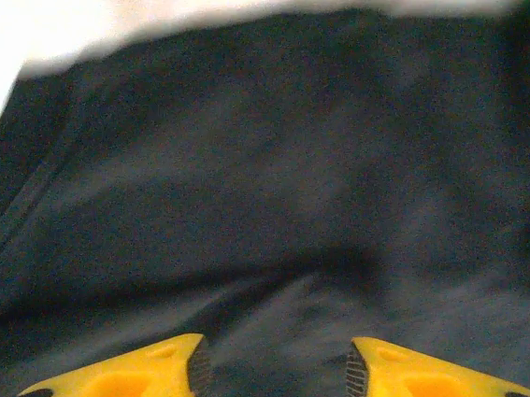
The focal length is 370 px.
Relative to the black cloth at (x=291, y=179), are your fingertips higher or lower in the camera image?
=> lower
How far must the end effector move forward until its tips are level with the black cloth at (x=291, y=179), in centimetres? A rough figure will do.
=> about 9 centimetres
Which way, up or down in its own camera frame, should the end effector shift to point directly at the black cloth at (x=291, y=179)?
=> up
